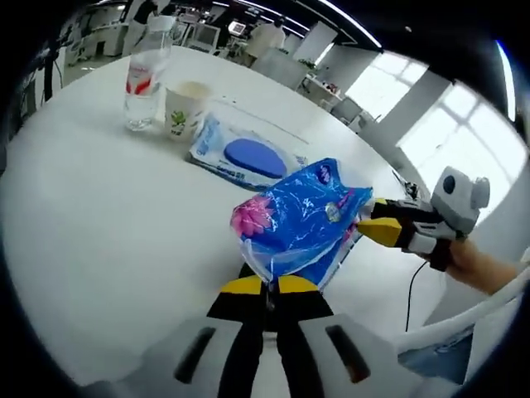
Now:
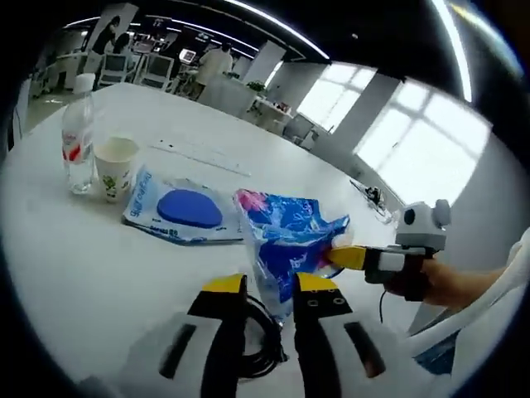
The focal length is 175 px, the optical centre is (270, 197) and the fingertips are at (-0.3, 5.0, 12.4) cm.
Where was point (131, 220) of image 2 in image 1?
[197, 157]
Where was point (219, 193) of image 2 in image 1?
[282, 150]
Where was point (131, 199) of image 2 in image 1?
[198, 139]
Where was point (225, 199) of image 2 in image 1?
[288, 156]
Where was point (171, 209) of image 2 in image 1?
[239, 154]
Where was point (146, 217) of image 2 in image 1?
[213, 158]
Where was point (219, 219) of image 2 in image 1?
[284, 171]
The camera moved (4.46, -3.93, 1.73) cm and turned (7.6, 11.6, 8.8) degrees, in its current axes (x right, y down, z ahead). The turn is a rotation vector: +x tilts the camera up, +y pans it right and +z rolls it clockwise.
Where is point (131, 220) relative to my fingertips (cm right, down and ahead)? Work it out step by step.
In image 1: (197, 157)
Lens distortion: too large to triangulate
Estimated depth ~ 18.7 cm
Right of the camera ~ -19.6 cm
Down from the camera ~ 3.2 cm
Offset = (right, down, depth) - fingertips = (-19.6, 3.2, 18.7) - (-0.3, 5.0, 12.4) = (-19.3, -1.8, 6.3) cm
Between the fingers? no
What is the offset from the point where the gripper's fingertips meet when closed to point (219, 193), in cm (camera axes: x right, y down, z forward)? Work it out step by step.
In image 1: (282, 150)
Lens distortion: too large to triangulate
Estimated depth ~ 33.4 cm
Right of the camera ~ -10.1 cm
Down from the camera ~ -0.7 cm
Offset = (right, down, depth) - fingertips = (-10.1, -0.7, 33.4) - (-0.3, 5.0, 12.4) = (-9.8, -5.7, 21.0) cm
Between the fingers? no
